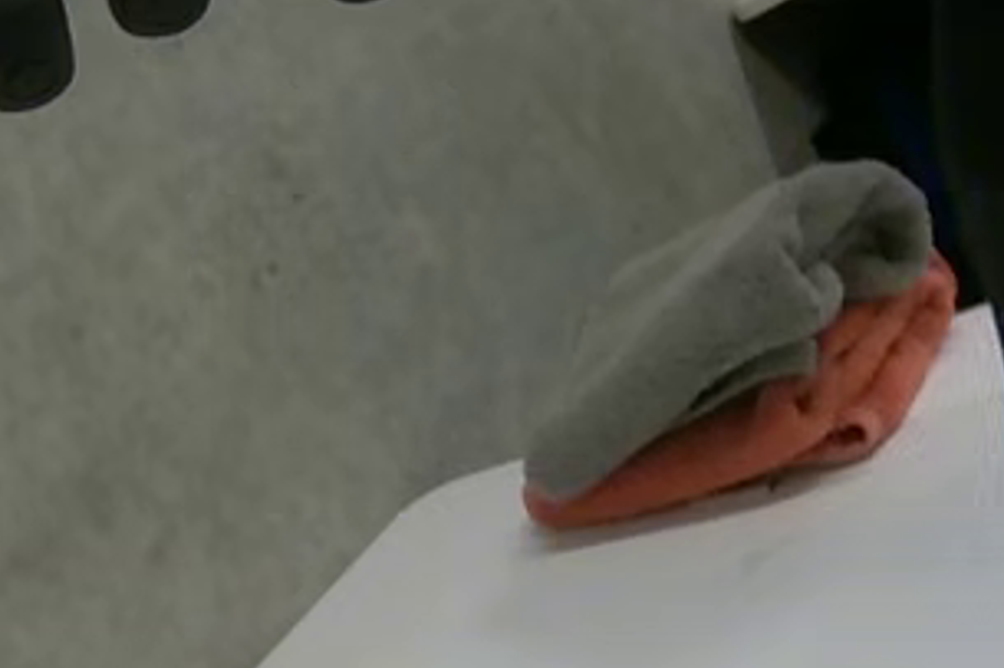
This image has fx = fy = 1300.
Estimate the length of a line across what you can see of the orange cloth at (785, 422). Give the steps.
Real span: about 20.7 cm
Opposite edges: (610, 522), (947, 330)
Span in pixels = sqrt((947 - 610)^2 + (522 - 330)^2) = 388 px
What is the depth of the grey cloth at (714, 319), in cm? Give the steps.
Real span: about 21.4 cm
Opposite edges: (553, 409), (924, 203)
Span in pixels = sqrt((924 - 553)^2 + (409 - 203)^2) = 424 px
Distance = focal length * real span / span in pixels = 1300 * 21.4 / 424 = 65.6 cm
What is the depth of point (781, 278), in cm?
60.0
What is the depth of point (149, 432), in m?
0.86
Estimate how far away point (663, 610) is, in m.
0.61
